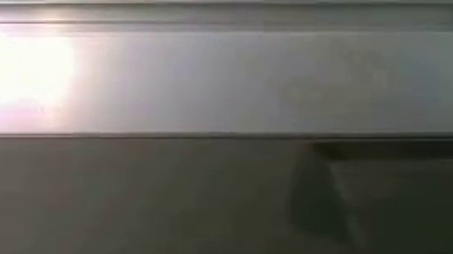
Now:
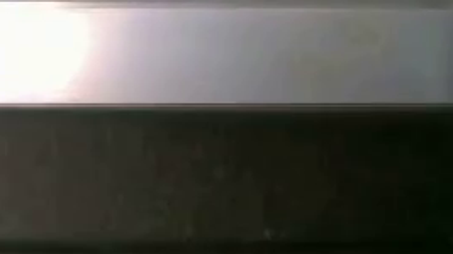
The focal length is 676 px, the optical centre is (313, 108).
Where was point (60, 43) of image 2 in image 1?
[44, 69]
